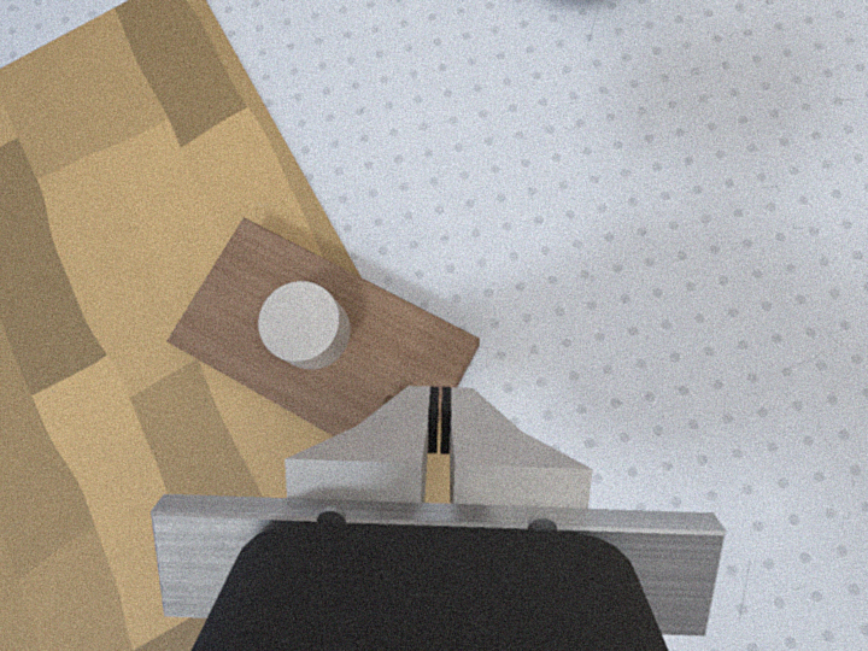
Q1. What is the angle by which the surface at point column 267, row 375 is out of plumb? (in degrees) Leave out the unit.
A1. 90

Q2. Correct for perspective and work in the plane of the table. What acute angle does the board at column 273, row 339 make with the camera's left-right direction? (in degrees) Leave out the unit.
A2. 29

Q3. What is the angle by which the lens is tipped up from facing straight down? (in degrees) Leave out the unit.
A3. 13

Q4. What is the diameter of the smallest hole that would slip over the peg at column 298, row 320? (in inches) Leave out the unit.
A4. 1

